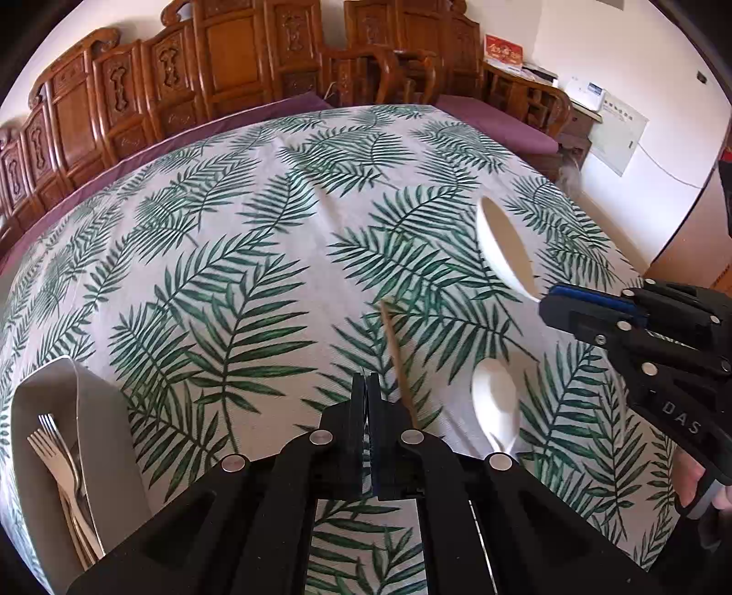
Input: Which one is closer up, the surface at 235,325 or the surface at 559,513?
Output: The surface at 559,513.
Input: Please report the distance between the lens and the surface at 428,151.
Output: 33.5cm.
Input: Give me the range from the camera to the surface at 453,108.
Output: 76.3cm.
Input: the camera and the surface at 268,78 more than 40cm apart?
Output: Yes.
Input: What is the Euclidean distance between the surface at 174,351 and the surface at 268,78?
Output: 108.6cm.
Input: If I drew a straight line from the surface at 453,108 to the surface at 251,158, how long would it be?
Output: 81.8cm.
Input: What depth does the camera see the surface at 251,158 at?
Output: 31.5cm.
